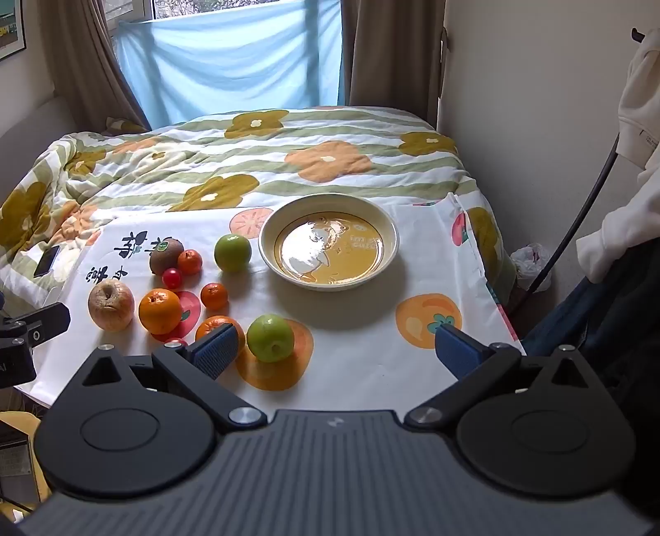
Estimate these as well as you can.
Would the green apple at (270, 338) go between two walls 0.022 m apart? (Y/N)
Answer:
N.
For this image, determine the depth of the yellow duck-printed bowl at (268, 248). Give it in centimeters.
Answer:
43.3 cm.
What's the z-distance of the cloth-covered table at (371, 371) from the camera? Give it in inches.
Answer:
12.8 in.
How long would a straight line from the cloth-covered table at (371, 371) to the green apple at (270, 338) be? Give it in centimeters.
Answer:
11.8 cm.
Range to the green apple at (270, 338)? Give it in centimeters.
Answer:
30.9 cm.
